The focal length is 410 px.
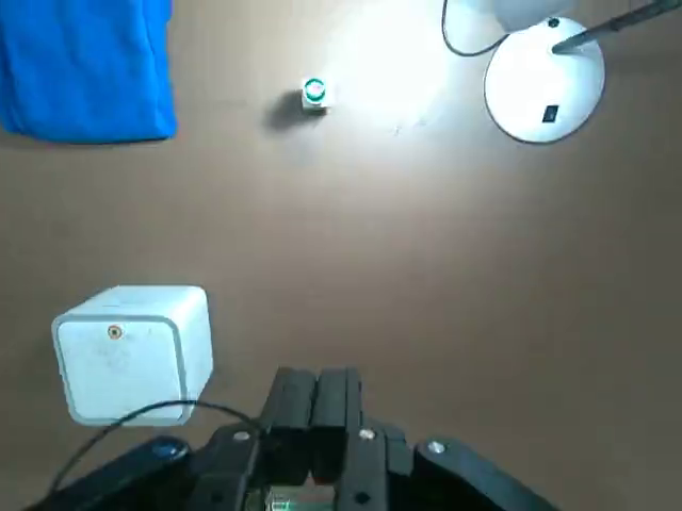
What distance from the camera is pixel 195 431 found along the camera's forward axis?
0.644 meters

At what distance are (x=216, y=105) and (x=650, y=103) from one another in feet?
1.758

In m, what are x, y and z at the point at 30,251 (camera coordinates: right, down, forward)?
(-0.432, -0.011, 0.563)

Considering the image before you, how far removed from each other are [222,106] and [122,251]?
0.791 feet

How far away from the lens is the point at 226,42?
0.488 m

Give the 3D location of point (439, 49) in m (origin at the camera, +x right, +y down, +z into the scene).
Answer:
(0.114, -0.252, 0.489)

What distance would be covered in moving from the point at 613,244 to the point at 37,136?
0.752 m

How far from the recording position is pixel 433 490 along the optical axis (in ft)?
0.302

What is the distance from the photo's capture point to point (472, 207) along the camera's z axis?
0.542 metres

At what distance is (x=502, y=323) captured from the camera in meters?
0.588

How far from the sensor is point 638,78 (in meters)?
0.496

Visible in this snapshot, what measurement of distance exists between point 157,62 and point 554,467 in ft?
2.674

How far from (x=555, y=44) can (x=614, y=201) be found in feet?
0.707

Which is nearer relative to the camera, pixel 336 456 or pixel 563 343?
pixel 336 456

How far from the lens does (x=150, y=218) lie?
1.800ft

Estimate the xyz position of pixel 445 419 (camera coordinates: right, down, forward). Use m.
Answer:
(0.157, 0.247, 0.634)

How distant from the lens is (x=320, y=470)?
111 millimetres

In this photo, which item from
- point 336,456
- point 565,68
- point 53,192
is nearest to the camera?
point 336,456

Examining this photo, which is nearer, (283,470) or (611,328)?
(283,470)

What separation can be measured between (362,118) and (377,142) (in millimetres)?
34

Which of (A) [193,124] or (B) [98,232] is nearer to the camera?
(A) [193,124]

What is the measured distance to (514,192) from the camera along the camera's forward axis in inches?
21.08

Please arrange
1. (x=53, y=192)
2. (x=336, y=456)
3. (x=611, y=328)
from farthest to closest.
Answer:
(x=611, y=328), (x=53, y=192), (x=336, y=456)
